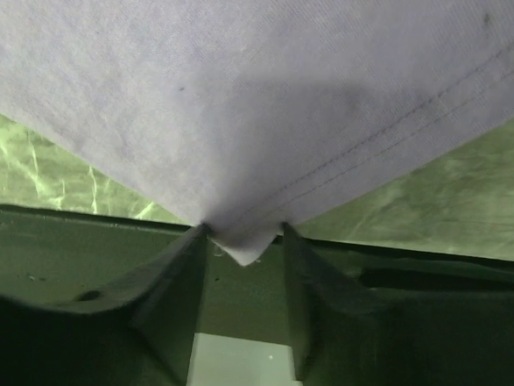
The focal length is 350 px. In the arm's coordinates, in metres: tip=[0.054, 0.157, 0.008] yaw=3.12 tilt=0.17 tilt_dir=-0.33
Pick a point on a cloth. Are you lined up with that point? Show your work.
Cloth: pixel (253, 106)
Going straight down, the gripper lands at: (243, 232)
Gap right in the picture ≈ 0.005 m
Gap up in the picture ≈ 0.063 m
Picture right, in the arm's axes = (cos(yaw), sin(yaw)) = (cos(3.12), sin(3.12)) = (-1.000, 0.022)
Picture up, in the arm's axes = (-sin(yaw), cos(yaw)) = (-0.022, -1.000)
Move = gap right × picture right + gap up × picture up = 0.005 × (-1.000, 0.022) + 0.063 × (-0.022, -1.000) = (-0.006, -0.063) m
Goal = tip + move = (0.054, 0.157) + (-0.006, -0.063) = (0.048, 0.094) m
Length of the move = √((-0.006)² + (-0.063)²) = 0.063 m
Lined up (within 0.02 m)? 0.063 ≥ 0.02, so no
